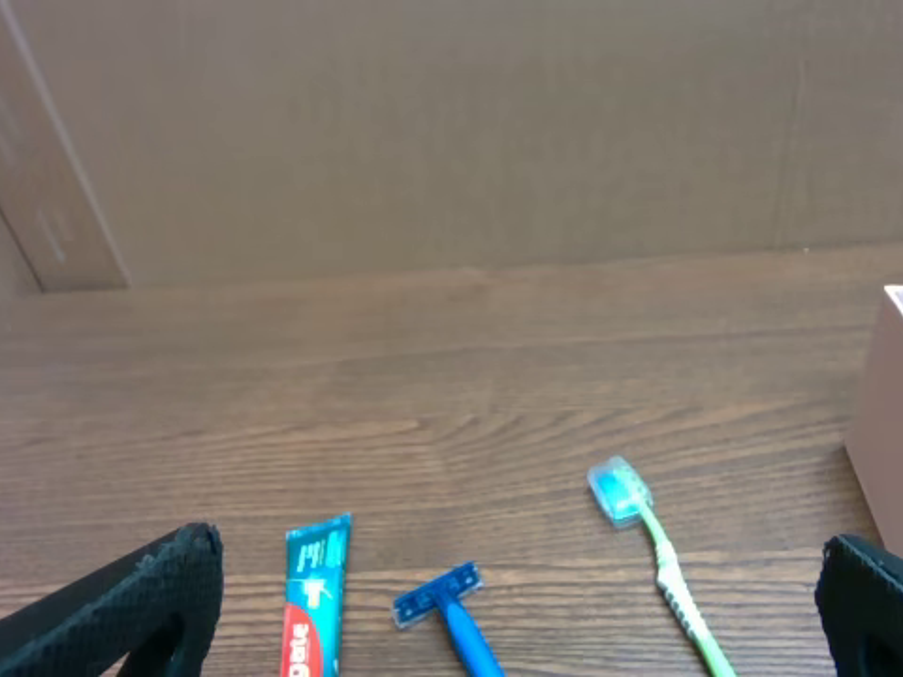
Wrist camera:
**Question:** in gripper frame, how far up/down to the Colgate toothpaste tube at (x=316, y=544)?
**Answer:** 0.154 meters down

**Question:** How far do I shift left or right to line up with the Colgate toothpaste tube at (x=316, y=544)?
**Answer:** 0.103 meters to the left

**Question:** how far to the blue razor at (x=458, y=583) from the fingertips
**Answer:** around 0.205 meters

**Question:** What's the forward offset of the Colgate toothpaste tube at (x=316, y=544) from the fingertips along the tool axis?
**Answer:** around 0.157 meters

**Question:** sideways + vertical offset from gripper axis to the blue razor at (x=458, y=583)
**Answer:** 0.030 meters to the left / 0.153 meters down

